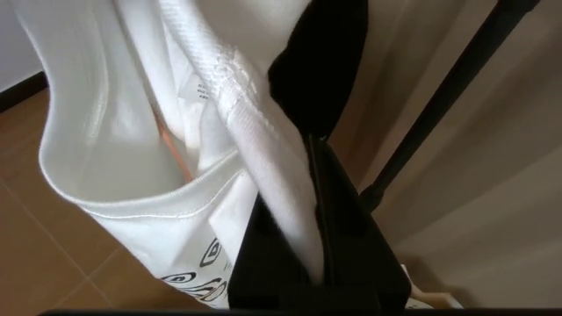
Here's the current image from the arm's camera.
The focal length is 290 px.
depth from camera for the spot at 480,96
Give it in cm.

It's about 52.0 cm away.

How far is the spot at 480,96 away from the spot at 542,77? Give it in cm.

Roughly 9.2 cm in a straight line.

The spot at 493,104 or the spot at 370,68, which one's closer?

Closer: the spot at 493,104

